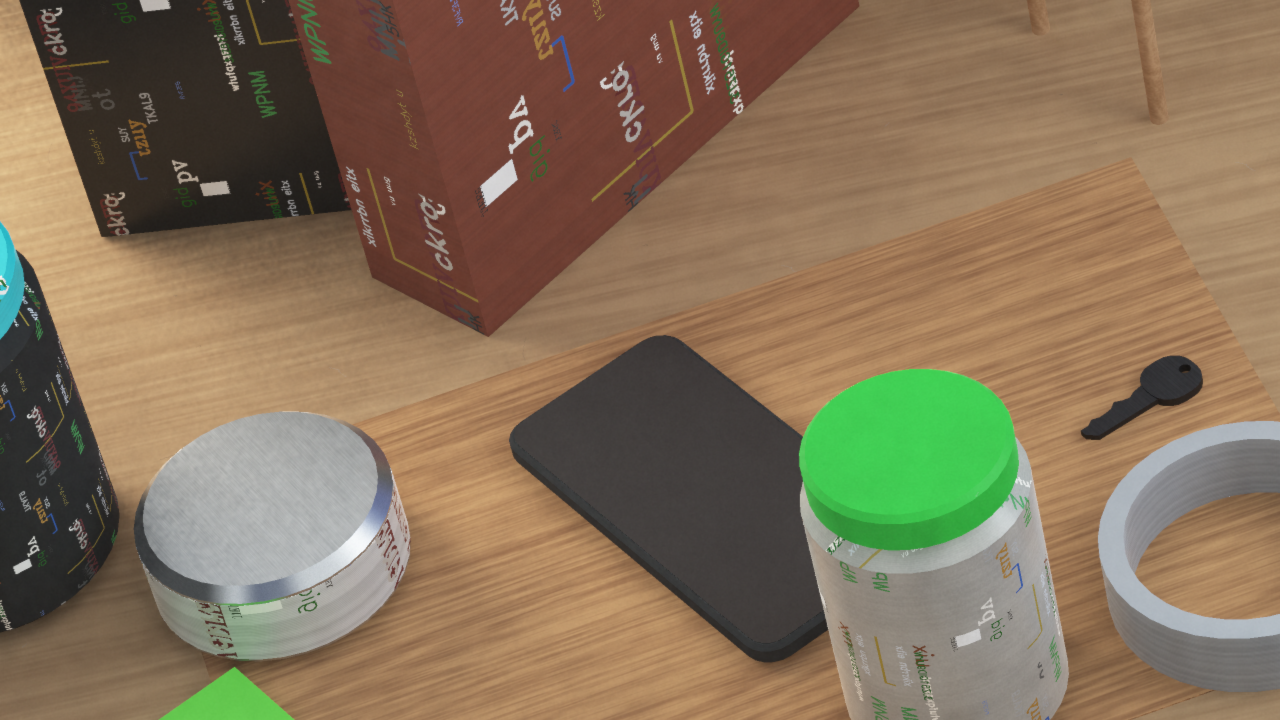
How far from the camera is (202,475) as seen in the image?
1.72 metres

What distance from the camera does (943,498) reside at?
1548mm

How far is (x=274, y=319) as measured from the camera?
1.82m

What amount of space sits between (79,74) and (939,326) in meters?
0.31

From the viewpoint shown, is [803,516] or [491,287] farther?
[491,287]

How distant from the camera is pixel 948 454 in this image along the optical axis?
1.56 m

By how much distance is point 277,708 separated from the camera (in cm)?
168.7

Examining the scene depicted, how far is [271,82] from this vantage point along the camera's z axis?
1.82 meters

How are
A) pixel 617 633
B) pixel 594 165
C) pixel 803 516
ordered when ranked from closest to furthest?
pixel 803 516
pixel 617 633
pixel 594 165

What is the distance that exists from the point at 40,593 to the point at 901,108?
13.61 inches

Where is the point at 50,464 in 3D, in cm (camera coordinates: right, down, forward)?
(-18.8, 3.3, 170.6)

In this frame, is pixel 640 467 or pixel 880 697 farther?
pixel 640 467

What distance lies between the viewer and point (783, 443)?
1.72m

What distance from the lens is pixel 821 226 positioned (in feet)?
5.93

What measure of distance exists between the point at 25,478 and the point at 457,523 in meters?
0.14

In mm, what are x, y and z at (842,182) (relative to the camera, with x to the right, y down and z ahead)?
(69, -60, 1821)
